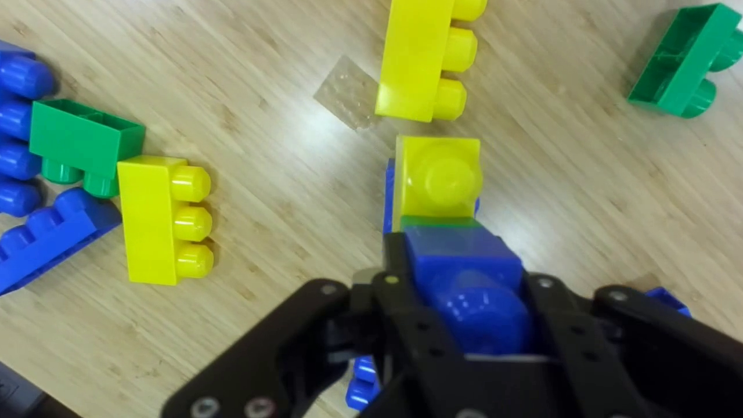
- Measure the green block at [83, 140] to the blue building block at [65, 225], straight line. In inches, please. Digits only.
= 2.7
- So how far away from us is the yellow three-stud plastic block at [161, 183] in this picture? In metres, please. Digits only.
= 0.301
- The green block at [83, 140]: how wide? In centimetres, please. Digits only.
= 6.3
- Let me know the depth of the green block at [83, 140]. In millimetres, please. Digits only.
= 295
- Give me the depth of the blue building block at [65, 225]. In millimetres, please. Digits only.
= 315
